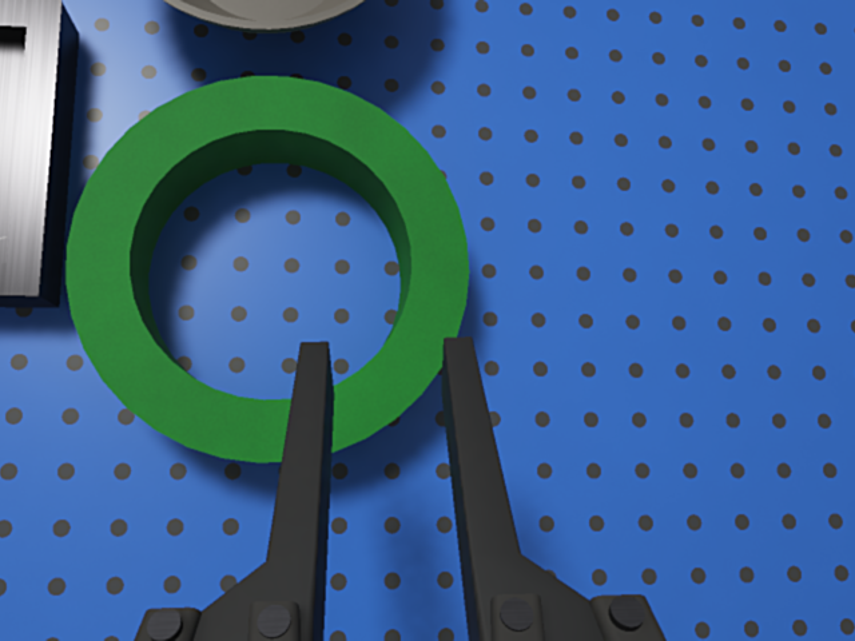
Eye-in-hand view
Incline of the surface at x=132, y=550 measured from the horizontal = 0 degrees
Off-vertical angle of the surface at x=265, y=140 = 0 degrees
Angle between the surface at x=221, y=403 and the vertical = 90 degrees
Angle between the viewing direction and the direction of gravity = 14 degrees
